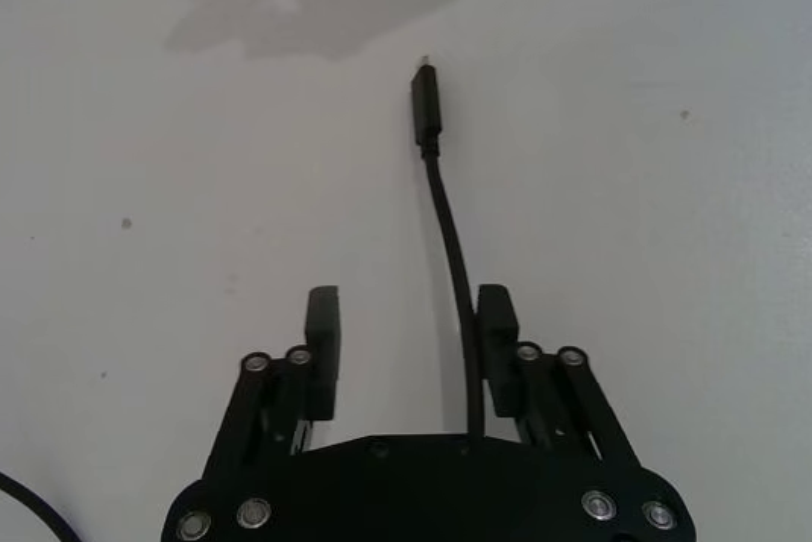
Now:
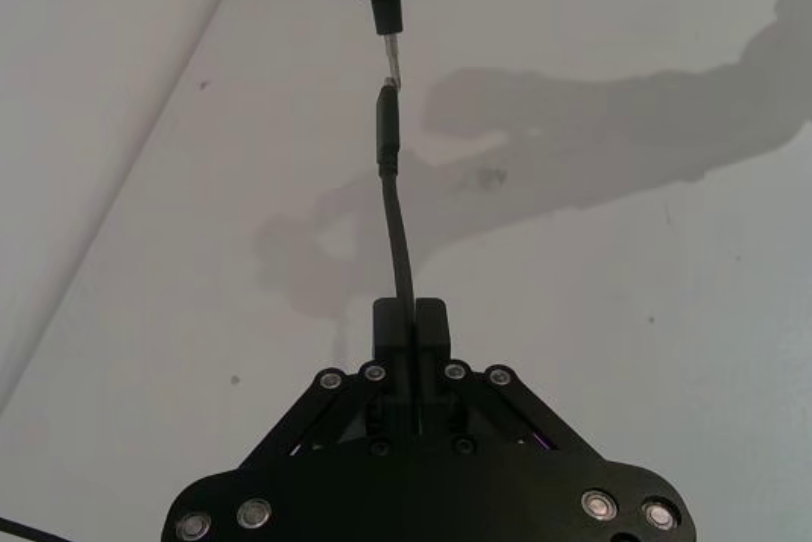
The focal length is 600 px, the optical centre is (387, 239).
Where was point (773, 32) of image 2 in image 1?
out of view
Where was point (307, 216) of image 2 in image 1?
out of view
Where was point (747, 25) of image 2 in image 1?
out of view
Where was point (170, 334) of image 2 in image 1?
[34, 161]
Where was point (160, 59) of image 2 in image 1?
out of view
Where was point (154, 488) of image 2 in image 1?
[8, 355]
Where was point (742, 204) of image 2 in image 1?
out of view
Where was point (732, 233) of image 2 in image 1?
out of view
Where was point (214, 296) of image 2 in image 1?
[89, 109]
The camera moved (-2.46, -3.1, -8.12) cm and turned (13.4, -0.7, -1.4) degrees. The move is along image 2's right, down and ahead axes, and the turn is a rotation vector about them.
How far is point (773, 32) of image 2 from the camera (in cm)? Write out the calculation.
Same point in image 1: out of view, so can't triangulate
Depth by eye ≈ 37.7 cm
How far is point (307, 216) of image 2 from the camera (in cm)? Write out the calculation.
Same point in image 1: out of view, so can't triangulate
Depth by eye ≈ 36.7 cm
